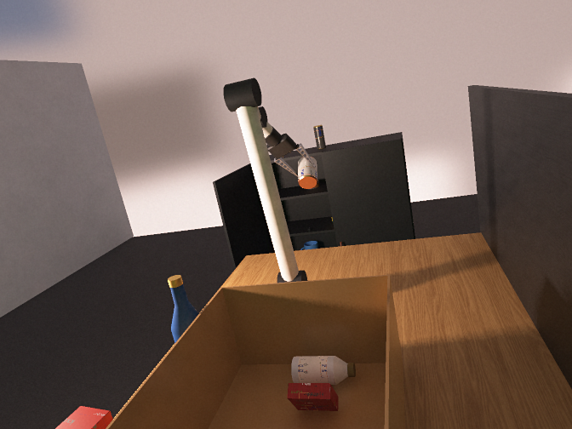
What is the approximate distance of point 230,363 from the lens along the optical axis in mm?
1014

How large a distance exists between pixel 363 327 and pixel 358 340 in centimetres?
3.6

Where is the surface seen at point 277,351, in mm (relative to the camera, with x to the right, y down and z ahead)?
(-21, 335, 1038)

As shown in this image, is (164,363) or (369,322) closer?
(164,363)

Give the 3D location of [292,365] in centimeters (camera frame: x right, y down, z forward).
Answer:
(1.3, 33.6, 94.3)

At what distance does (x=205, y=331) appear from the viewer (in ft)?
3.008

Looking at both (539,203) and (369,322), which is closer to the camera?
(539,203)

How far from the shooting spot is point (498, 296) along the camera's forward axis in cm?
116.7

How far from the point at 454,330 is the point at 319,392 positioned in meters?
0.427

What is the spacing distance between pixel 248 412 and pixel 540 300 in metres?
0.679

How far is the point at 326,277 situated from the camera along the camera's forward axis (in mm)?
1499

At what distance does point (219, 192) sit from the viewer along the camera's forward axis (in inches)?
83.24

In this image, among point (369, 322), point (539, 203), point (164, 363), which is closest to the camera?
point (164, 363)

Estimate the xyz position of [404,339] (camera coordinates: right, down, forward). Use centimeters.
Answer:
(29.3, 30.9, 105.9)

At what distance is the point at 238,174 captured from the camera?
7.639 feet

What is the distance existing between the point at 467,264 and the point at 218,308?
84.6 cm

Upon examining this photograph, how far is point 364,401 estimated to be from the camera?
0.873 meters

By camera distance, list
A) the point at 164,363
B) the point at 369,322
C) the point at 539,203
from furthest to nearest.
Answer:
the point at 369,322, the point at 539,203, the point at 164,363

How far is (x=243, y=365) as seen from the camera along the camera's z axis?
1071 mm

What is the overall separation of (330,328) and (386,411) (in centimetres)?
44.5

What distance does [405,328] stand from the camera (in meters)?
1.101

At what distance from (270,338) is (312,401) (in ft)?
0.768
